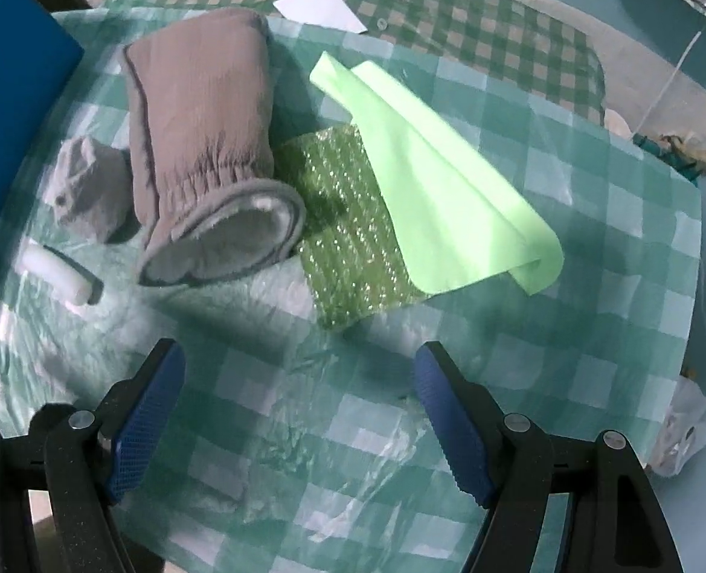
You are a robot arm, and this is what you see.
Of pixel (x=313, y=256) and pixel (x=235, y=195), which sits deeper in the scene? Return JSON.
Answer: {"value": "pixel (x=313, y=256)"}
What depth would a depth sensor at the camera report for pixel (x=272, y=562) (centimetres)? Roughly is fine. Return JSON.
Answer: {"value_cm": 18}
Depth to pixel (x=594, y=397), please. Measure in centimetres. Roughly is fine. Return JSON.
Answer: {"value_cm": 19}
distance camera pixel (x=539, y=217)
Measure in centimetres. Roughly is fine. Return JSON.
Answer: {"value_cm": 20}
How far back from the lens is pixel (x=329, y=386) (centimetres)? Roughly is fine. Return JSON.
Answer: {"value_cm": 20}
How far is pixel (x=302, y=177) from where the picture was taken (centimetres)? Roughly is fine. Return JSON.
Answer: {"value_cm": 19}
